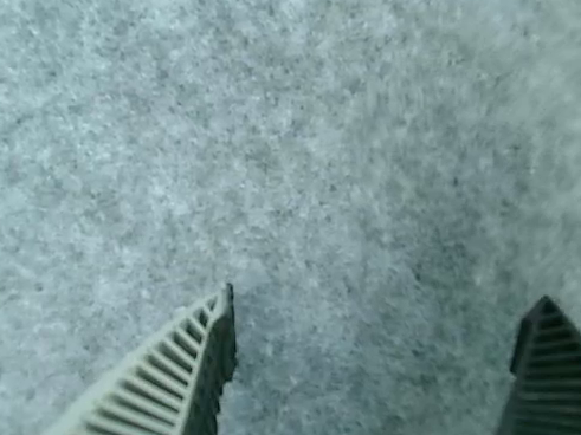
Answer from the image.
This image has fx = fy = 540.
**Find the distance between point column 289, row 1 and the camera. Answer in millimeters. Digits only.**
137

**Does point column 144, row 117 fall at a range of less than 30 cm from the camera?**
Yep.

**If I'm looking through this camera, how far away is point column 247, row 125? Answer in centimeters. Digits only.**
14

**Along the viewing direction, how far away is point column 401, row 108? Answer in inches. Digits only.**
6

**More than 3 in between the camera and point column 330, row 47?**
Yep.

